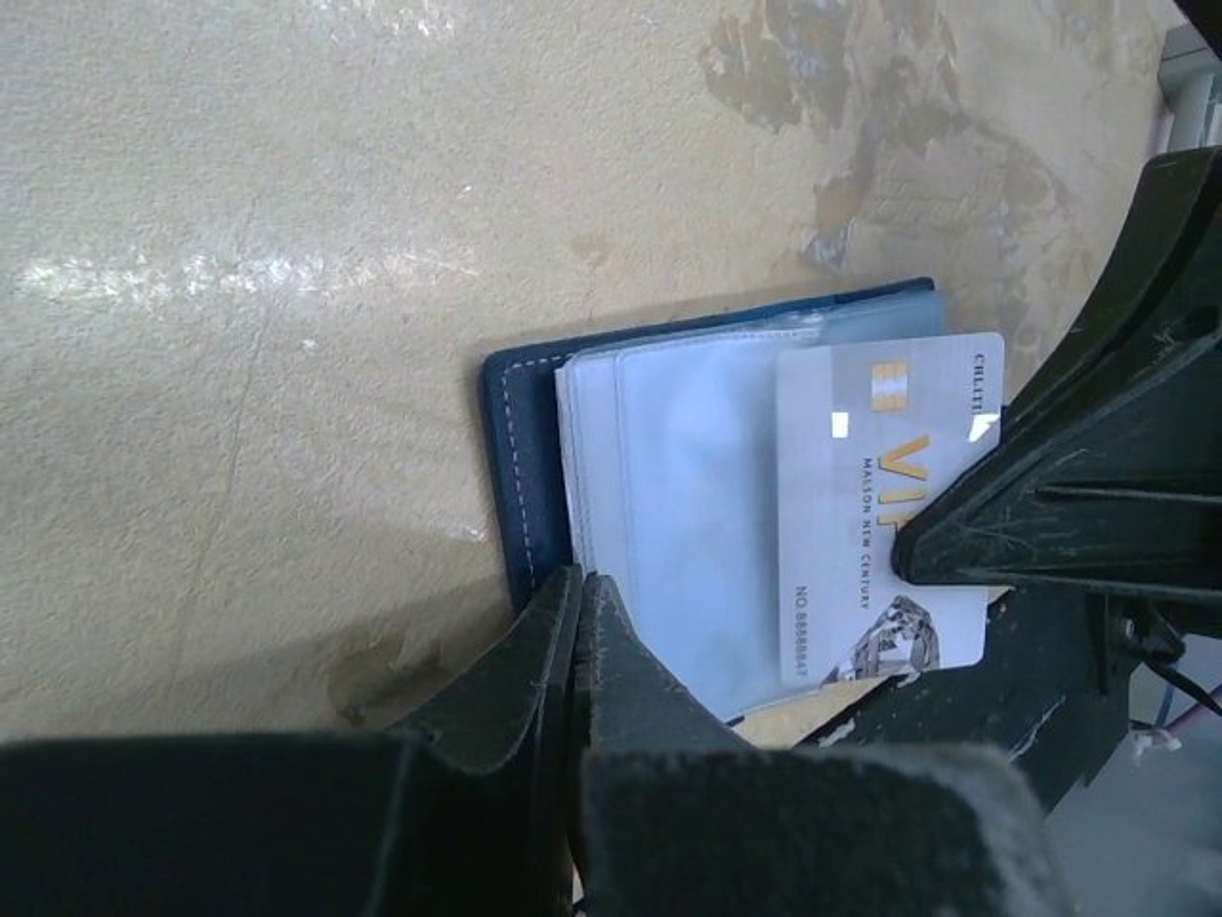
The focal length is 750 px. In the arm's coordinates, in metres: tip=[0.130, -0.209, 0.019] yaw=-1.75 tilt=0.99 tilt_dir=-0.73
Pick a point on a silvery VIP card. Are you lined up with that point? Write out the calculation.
Silvery VIP card: at (884, 421)
Spot straight below the gripper: (556, 580)
Offset right in the picture: about 0.067 m
Offset up in the picture: about 0.033 m
Picture right, in the arm's axes = (cos(yaw), sin(yaw)) = (cos(-1.75), sin(-1.75)) = (-0.178, -0.984)
Picture up, in the arm's axes = (-sin(yaw), cos(yaw)) = (0.984, -0.178)
Move = offset right * picture right + offset up * picture up = 0.067 * (-0.178, -0.984) + 0.033 * (0.984, -0.178) = (0.021, -0.072) m
Goal = tip + move = (0.130, -0.209) + (0.021, -0.072) = (0.151, -0.281) m
Distance to move = sqrt(0.021^2 + (-0.072)^2) = 0.075 m
Lined up (within 0.02 m)? 0.075 >= 0.02, so no
